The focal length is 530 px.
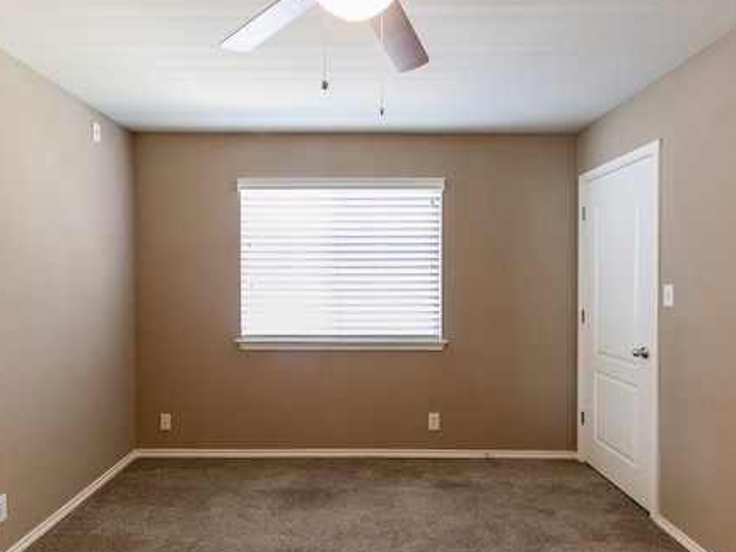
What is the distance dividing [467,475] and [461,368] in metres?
0.76

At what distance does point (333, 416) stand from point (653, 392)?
7.03ft

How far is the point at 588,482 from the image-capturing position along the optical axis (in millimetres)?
3483

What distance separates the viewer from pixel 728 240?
235 cm

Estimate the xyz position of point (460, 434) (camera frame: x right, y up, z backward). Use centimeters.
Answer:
(69, -119, -398)

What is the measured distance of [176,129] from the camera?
3.83 meters

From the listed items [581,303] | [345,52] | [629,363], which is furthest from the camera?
[581,303]

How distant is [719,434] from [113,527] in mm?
3066

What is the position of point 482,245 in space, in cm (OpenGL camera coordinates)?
(86, 23, -396)

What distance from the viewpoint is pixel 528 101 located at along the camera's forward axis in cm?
322

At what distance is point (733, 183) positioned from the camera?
232 centimetres

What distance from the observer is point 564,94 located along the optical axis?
3.10m

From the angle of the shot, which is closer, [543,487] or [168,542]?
[168,542]

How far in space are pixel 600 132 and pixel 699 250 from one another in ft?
4.38

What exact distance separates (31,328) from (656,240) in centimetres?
336

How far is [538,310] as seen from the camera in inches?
157

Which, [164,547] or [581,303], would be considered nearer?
[164,547]

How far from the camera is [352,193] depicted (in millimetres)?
3928

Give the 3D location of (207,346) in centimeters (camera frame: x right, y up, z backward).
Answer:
(-121, -53, -394)

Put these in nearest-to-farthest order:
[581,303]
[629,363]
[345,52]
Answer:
[345,52]
[629,363]
[581,303]

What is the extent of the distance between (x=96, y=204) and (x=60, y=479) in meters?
1.66

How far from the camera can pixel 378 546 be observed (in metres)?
2.66

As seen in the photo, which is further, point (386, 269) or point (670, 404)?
point (386, 269)
